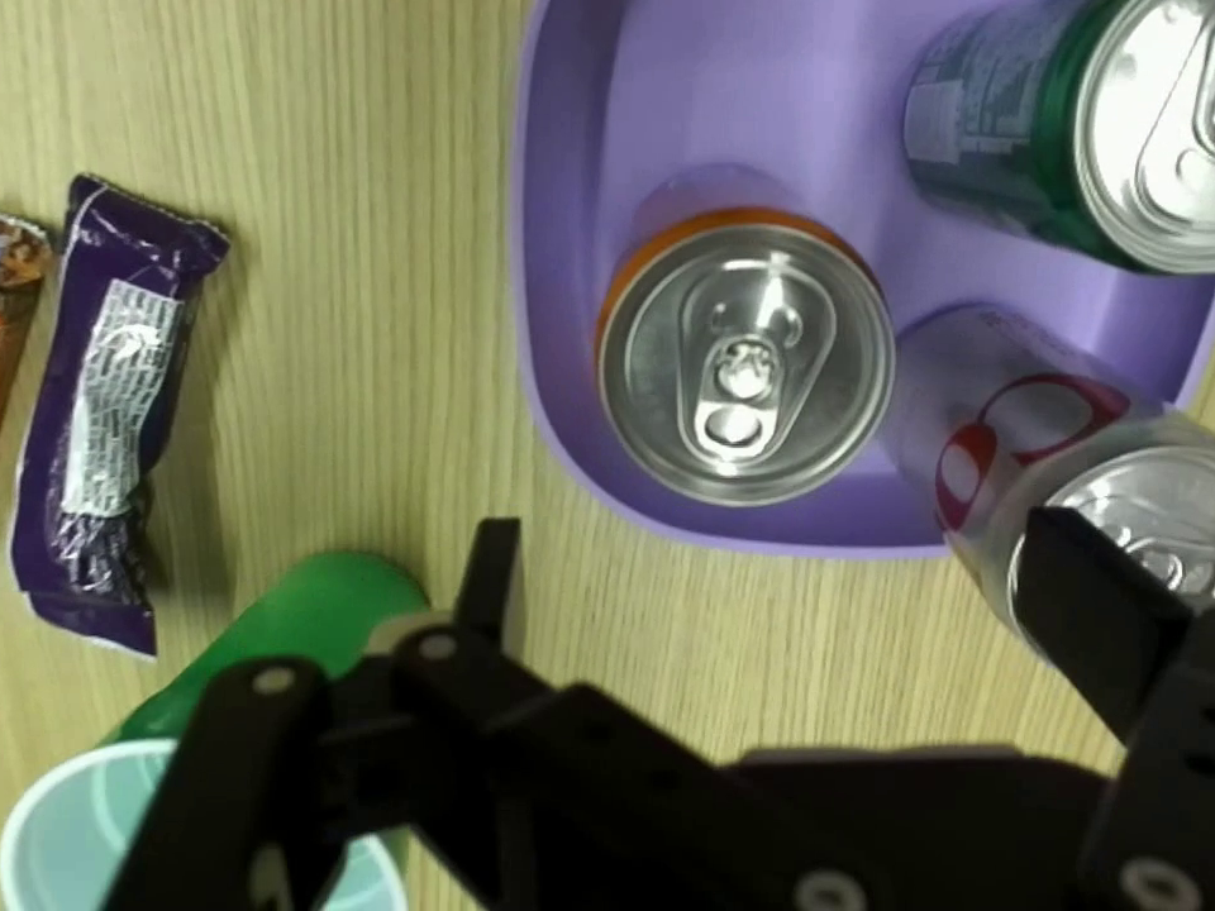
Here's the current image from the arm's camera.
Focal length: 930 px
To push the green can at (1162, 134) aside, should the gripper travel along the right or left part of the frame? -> right
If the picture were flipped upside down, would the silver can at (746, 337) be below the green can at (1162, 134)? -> no
